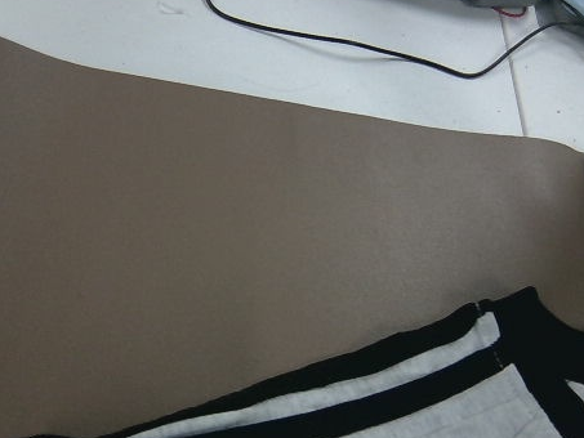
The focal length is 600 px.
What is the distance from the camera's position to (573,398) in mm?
247

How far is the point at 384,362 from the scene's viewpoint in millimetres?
241

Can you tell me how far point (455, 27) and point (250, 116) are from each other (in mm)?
315

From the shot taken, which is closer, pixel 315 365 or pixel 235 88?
pixel 315 365

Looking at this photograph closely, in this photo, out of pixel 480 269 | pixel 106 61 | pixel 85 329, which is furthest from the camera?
pixel 106 61

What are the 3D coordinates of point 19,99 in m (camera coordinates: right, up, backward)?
(-0.120, 0.053, -0.272)

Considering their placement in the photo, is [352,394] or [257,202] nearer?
[352,394]

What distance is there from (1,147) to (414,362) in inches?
7.62

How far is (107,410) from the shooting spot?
0.693 ft

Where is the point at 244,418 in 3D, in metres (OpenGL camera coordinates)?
(-0.017, -0.072, -0.215)

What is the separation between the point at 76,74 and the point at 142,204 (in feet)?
0.252

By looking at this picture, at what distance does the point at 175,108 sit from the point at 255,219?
0.069 m

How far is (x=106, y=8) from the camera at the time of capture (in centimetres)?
46.5

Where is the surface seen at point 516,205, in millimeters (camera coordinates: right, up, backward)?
(113, 7, -299)

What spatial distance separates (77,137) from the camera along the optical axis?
10.55 inches

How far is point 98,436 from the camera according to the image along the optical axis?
0.206 m

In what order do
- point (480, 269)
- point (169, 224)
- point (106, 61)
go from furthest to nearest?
point (106, 61)
point (480, 269)
point (169, 224)

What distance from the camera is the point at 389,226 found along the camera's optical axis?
0.909 ft

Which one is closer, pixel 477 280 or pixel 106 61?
pixel 477 280

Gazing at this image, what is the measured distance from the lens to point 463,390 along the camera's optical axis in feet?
0.784

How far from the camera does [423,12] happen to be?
0.536 metres

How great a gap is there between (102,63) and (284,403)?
1.008ft

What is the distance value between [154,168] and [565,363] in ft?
0.655
